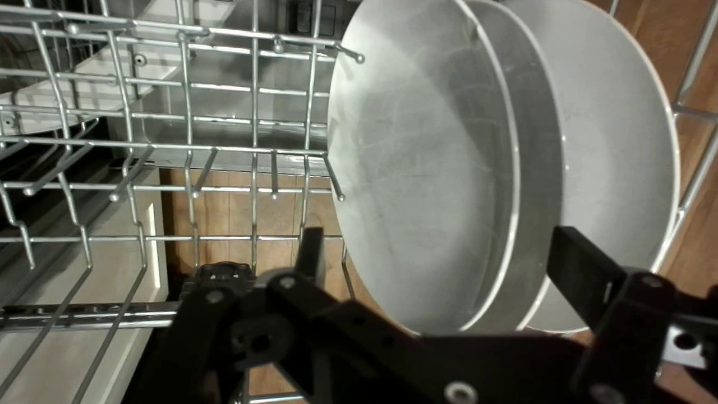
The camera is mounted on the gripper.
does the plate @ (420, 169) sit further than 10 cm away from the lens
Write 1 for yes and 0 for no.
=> 1
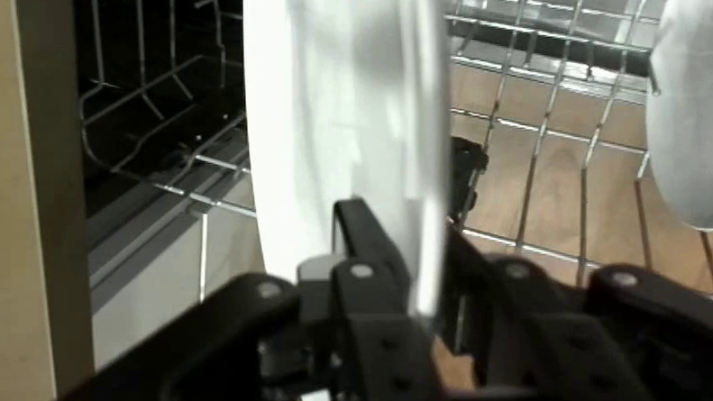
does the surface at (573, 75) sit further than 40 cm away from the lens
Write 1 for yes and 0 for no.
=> 1
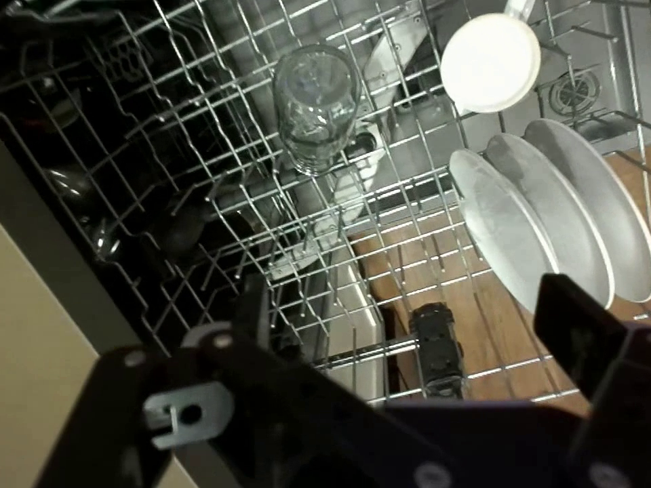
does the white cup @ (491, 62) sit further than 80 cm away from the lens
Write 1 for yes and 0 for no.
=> 0
